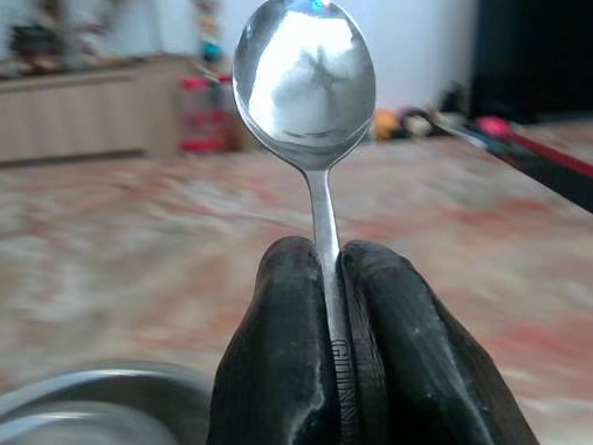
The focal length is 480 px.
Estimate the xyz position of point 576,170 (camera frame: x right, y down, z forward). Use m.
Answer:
(0.440, -0.082, 0.757)

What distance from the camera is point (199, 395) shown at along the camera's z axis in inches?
8.76

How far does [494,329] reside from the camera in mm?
335

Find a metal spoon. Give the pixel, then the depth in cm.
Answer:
(305, 67), 13.1 cm

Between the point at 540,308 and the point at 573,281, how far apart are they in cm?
5.5

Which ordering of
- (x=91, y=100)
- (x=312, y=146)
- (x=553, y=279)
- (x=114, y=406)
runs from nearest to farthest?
(x=312, y=146), (x=114, y=406), (x=553, y=279), (x=91, y=100)

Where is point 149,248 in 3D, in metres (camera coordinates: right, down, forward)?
(-0.159, 0.029, 0.500)

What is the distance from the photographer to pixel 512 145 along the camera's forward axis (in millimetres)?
926

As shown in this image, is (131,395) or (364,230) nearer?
(131,395)

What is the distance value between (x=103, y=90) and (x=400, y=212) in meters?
0.684

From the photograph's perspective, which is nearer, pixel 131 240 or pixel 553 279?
pixel 553 279

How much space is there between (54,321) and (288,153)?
0.333 m

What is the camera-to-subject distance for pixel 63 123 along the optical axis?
0.958m

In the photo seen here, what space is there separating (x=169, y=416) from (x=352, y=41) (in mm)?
179

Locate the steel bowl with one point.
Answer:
[47, 440]

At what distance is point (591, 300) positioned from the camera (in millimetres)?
361

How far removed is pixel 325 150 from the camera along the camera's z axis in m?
0.128

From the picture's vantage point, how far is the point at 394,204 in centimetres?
57.6

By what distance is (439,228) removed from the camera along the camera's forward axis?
0.501m
